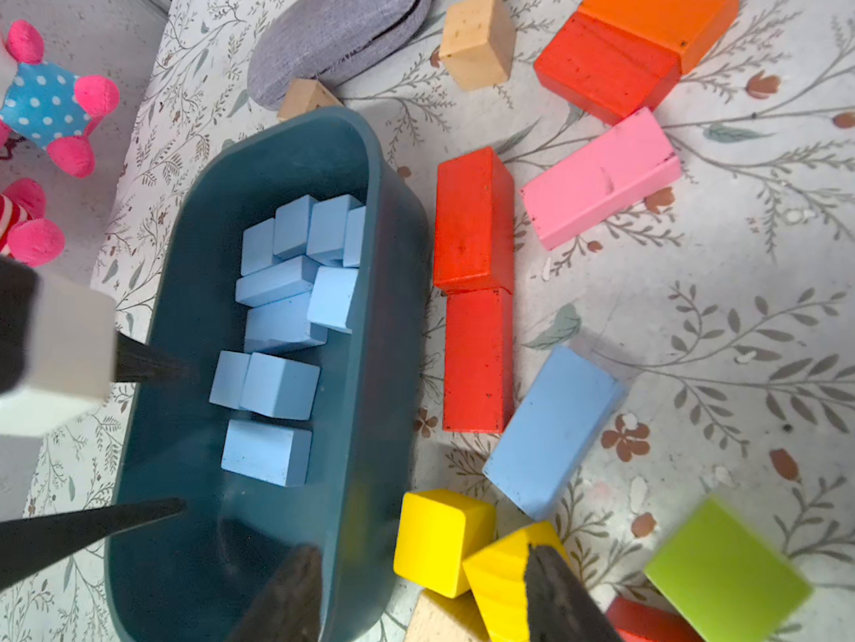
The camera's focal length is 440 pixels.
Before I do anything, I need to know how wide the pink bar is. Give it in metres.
0.030 m.
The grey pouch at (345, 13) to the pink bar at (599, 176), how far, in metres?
0.195 m.
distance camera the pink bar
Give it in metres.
0.186 m.
